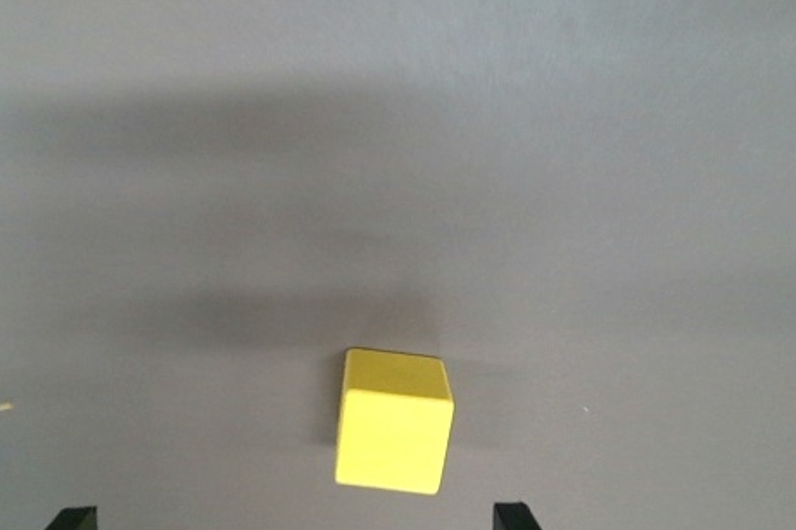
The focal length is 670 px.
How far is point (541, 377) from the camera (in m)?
0.337
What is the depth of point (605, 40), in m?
0.287
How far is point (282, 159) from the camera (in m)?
0.310
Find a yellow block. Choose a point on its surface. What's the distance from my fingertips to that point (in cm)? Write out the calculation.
Where the fingertips would meet: at (297, 517), depth: about 16.4 cm
Yellow block: at (396, 399), depth: about 28.3 cm
Ahead = object depth - fingertip depth = 28.3 - 16.4 = 11.9 cm
Right of the fingertips: about 3.4 cm
Down from the fingertips: about -0.6 cm
Distance = sqrt(ahead^2 + right^2 + down^2) = sqrt(11.9^2 + 3.4^2 + (-0.6)^2) = 12.4 cm
